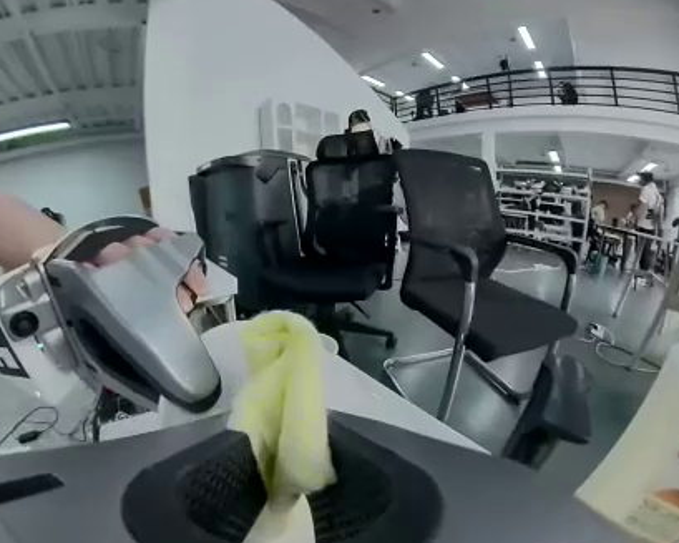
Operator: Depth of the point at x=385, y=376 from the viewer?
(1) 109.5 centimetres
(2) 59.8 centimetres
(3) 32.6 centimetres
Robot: 1
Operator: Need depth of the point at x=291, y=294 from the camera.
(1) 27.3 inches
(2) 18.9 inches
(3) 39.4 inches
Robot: 3
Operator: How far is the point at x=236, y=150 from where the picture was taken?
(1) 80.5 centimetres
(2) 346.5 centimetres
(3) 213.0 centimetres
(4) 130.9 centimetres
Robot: 3
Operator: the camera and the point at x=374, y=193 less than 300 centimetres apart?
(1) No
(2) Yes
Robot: 2
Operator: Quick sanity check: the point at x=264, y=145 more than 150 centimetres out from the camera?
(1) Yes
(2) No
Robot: 1
